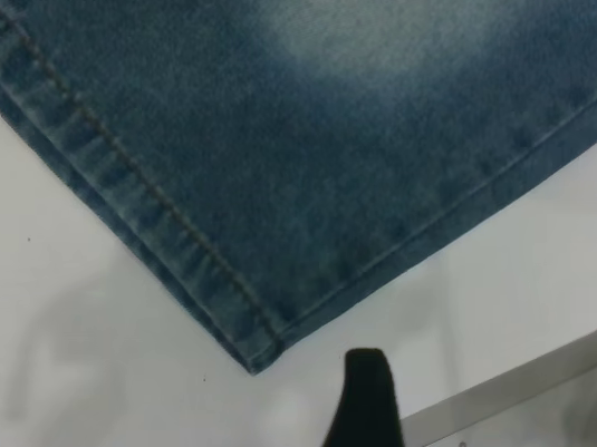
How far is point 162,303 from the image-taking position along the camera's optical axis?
0.830 ft

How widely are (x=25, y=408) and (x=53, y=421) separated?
0.43 inches

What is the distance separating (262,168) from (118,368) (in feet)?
0.298

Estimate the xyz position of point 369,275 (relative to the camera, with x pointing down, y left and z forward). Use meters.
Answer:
(0.020, -0.027, 0.259)

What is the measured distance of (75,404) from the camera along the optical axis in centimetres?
25.0

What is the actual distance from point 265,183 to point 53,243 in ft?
0.259

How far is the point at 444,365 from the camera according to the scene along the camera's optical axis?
0.271 metres

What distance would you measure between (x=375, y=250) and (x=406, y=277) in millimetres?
19

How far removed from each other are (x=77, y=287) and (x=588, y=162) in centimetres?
20.3

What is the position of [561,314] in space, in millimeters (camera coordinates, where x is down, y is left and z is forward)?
(37, -106, 278)

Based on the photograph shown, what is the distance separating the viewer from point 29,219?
24.4 centimetres

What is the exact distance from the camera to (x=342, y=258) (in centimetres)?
25.5

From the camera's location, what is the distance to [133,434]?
0.253m

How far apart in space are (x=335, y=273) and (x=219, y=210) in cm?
4.9

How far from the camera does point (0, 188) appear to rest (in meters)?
0.243

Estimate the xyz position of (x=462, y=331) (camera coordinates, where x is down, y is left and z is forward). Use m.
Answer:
(0.043, -0.065, 0.271)

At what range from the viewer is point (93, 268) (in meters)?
0.248

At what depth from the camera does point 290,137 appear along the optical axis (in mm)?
249
